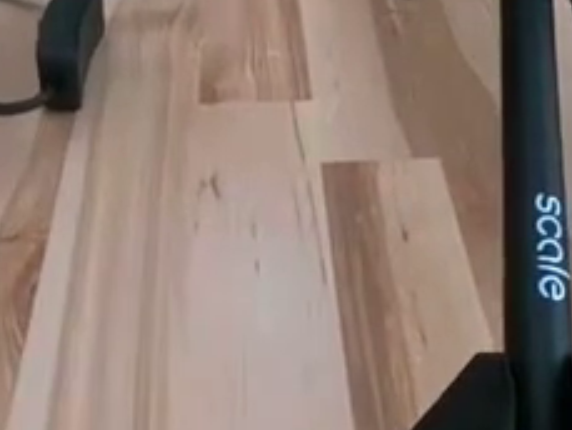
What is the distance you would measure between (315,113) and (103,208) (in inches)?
3.49

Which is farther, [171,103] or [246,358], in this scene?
[171,103]

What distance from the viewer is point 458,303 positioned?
0.25m

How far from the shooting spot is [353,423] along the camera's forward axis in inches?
8.57

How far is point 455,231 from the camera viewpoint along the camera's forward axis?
0.891ft

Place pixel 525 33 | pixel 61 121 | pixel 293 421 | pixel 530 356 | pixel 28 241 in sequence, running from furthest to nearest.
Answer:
pixel 61 121, pixel 28 241, pixel 293 421, pixel 525 33, pixel 530 356

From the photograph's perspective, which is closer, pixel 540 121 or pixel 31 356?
pixel 540 121

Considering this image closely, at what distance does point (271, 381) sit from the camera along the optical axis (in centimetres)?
23.0

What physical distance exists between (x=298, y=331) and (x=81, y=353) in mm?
60

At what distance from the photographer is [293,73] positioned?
34.6 cm

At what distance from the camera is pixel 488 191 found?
0.941 ft

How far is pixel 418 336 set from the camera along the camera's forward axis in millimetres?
239

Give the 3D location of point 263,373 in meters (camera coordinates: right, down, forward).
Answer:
(-0.005, 0.045, 0.233)

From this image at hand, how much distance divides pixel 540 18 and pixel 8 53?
27.9 cm

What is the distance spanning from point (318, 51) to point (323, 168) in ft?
0.26

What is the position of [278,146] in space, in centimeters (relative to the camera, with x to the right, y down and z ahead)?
(-0.1, -2.5, 31.0)

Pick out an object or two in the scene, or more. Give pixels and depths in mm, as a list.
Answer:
- black pen (533, 173): 109 mm

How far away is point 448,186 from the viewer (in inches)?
11.41
